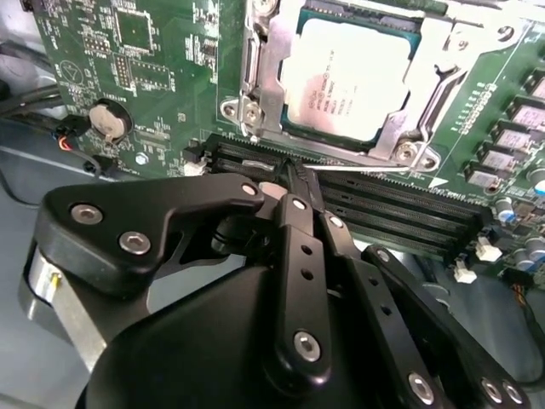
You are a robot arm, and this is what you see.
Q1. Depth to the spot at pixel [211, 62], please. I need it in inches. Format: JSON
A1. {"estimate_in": 5.8}

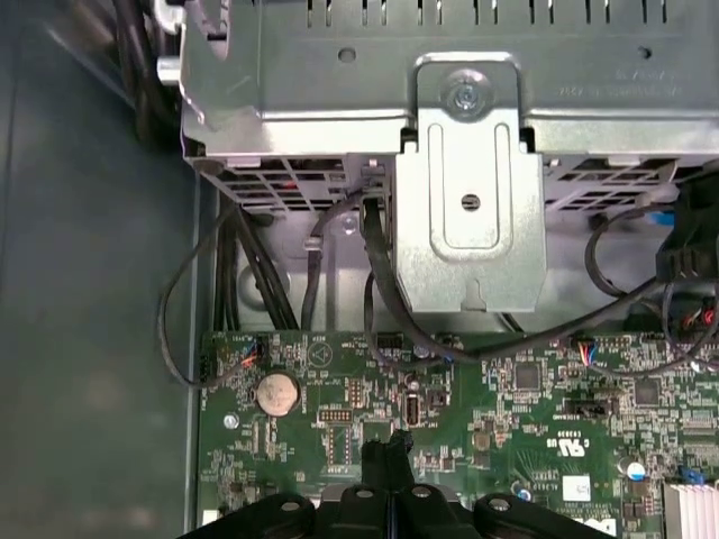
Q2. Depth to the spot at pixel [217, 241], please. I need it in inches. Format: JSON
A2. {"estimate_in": 9.6}

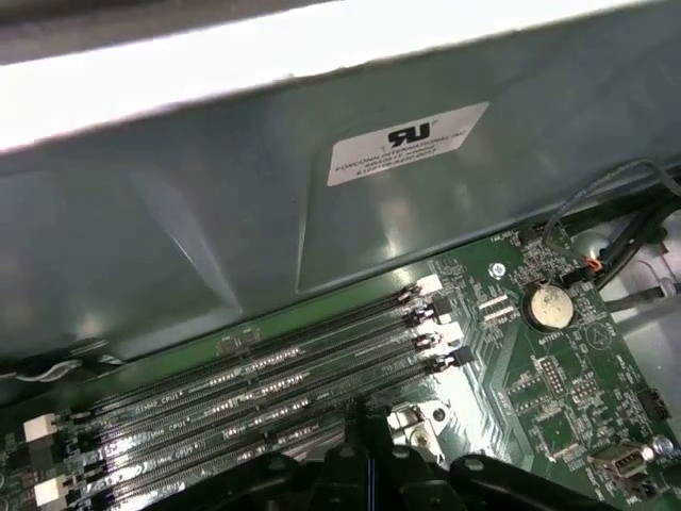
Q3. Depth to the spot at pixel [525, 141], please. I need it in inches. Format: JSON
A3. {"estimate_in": 3.9}

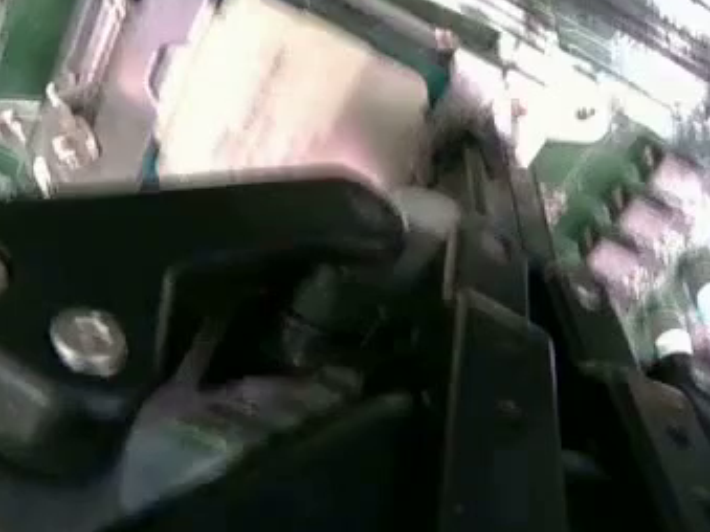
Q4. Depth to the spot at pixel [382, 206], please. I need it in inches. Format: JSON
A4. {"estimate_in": 4.6}

